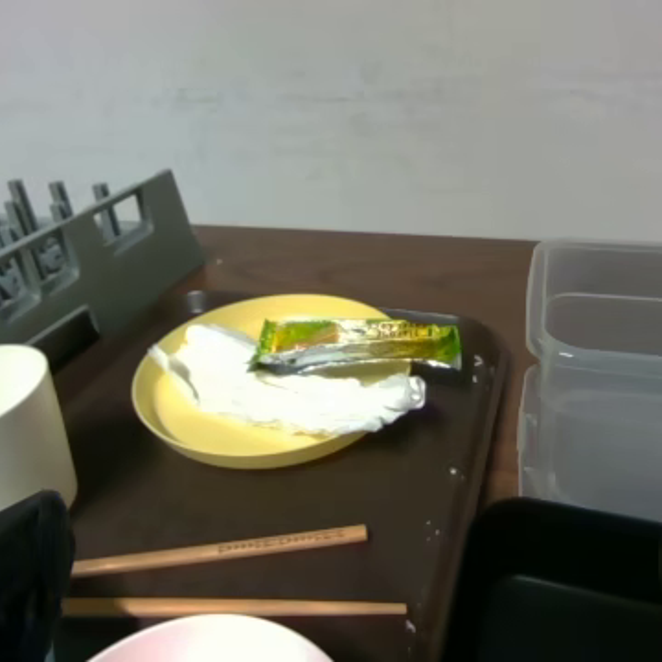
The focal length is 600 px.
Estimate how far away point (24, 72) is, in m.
0.665
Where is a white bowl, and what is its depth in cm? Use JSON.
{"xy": [227, 633], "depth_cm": 23.0}
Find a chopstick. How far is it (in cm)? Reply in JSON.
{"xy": [350, 534], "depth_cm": 29.6}
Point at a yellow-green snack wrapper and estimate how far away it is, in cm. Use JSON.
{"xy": [300, 342], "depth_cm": 38.8}
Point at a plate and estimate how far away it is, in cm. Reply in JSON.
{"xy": [223, 442], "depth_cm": 36.1}
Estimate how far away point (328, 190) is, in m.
0.633
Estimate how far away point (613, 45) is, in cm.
49.4
